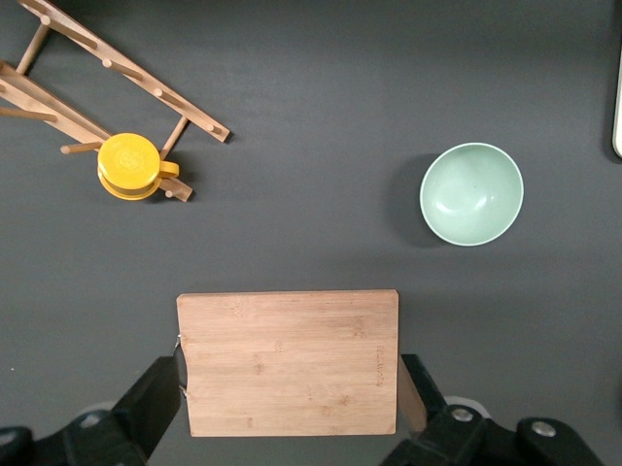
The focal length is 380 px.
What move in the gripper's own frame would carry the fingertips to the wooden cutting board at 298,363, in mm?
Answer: Left by 14mm, then down by 167mm, then forward by 399mm.
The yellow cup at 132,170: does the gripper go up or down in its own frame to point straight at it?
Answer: Up.
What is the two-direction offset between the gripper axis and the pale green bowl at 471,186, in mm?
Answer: Right by 230mm, then up by 100mm.
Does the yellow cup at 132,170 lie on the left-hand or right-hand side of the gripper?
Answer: Left.
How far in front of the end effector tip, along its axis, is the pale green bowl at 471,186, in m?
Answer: Around 0.371m.
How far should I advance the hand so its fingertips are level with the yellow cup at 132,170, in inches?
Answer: Around 11.1in.
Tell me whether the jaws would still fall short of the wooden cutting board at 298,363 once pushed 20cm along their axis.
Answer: Yes.
